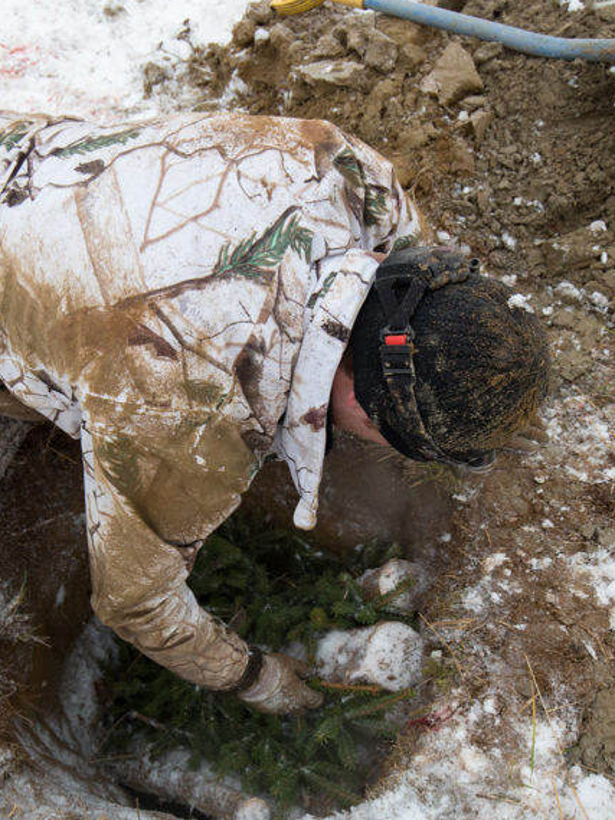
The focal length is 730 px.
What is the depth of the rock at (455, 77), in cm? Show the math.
Edges: (472, 57), (439, 102)
Physical size ≈ 24.6 cm
Size in the image = sqrt((472 - 439)^2 + (102 - 57)^2) = 56 px
Distance from the camera = focal length * physical size / size in the image = 730 * 24.6 / 56 = 320.7 cm
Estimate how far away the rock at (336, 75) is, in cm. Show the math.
Edges: (295, 69), (367, 75)
Physical size ≈ 33.2 cm
Size in the image = sqrt((367 - 295)^2 + (75 - 69)^2) = 72 px
Distance from the camera = focal length * physical size / size in the image = 730 * 33.2 / 72 = 336.6 cm
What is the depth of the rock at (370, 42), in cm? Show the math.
Edges: (345, 16), (392, 70)
Physical size ≈ 32.5 cm
Size in the image = sqrt((392 - 345)^2 + (70 - 16)^2) = 72 px
Distance from the camera = focal length * physical size / size in the image = 730 * 32.5 / 72 = 329.5 cm
